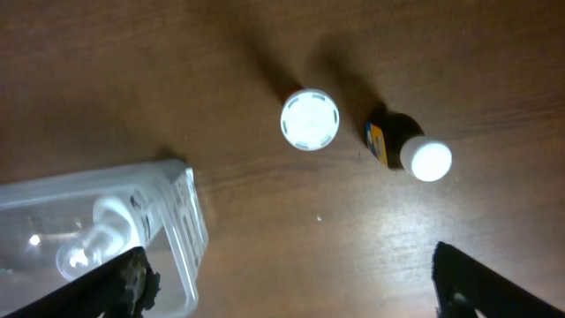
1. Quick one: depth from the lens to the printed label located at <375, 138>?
about 26.7 centimeters
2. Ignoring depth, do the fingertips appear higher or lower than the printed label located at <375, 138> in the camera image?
lower
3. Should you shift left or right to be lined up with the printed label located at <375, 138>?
right
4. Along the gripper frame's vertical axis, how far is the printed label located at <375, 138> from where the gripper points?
2.3 centimeters down
